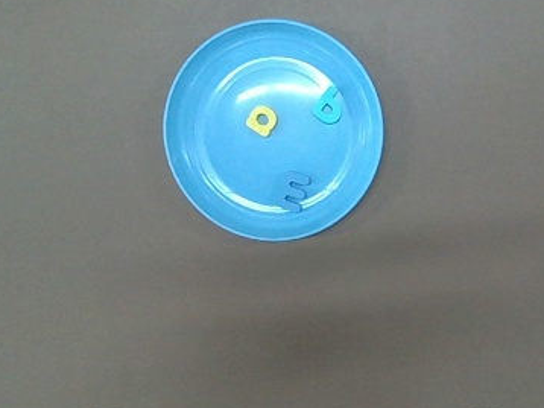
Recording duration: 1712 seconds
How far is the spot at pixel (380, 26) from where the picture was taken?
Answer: The spot at pixel (380, 26) has a depth from the camera of 531 mm.
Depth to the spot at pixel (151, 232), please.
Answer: The camera depth at the spot at pixel (151, 232) is 582 mm.
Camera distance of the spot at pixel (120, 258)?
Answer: Measured from the camera, the spot at pixel (120, 258) is 589 mm away.
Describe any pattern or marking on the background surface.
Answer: The background surface is a plain grey-brown with no printed pattern, only soft darker shading.
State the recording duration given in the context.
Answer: 1712 seconds
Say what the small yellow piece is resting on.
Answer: The small yellow piece is resting on a round blue plate.
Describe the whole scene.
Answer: A round, shiny blue plate sits on a plain grey-brown surface. Three small letter-shaped pieces lie on it: a yellow one, a teal one and a greyish-blue one.
